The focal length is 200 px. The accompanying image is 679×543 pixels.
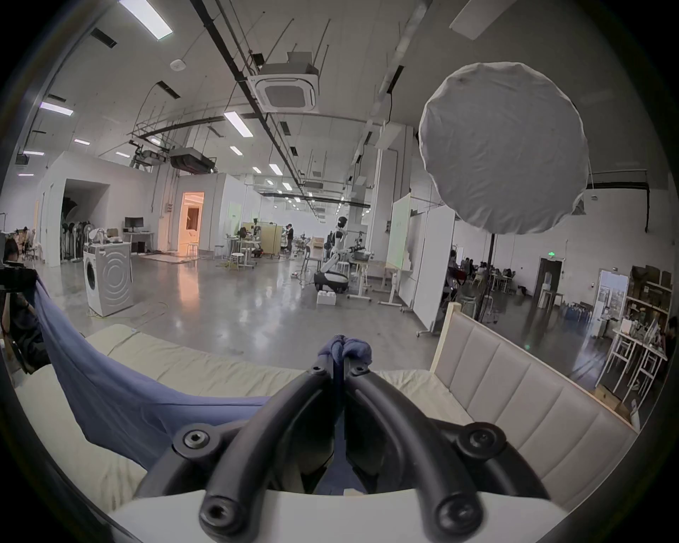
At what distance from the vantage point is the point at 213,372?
2.265ft

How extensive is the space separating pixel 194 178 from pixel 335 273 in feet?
21.083

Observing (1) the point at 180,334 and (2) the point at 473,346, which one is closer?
(2) the point at 473,346

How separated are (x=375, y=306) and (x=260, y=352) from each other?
2301 millimetres

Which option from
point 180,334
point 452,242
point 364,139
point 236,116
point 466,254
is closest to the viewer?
point 180,334

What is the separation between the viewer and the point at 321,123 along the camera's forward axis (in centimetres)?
540.2

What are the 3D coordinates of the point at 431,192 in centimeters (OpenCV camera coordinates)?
(363.9, -312.2, 701.7)

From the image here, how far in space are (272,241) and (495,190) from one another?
692.5 centimetres

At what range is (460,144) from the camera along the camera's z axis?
2.059ft

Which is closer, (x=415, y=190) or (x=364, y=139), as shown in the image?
(x=364, y=139)

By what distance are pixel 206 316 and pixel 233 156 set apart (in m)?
6.712

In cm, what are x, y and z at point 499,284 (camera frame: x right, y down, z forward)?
(691.6, 56.1, 693.1)

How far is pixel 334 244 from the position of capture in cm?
397.7

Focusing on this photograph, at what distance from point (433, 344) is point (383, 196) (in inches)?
180.77

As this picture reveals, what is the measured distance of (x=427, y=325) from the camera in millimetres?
2565

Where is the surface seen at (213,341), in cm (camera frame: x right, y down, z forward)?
(-129.2, 71.6, 171.9)

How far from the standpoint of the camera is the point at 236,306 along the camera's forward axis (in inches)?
107.15

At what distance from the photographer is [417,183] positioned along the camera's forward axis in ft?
22.154

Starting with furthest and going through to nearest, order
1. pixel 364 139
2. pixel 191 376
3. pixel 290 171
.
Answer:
pixel 290 171 → pixel 364 139 → pixel 191 376

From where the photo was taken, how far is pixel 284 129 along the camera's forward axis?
5.832m

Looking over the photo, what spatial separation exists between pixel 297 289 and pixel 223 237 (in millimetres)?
4214

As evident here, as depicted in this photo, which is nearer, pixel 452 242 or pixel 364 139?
pixel 452 242

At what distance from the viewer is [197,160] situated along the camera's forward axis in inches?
188.35
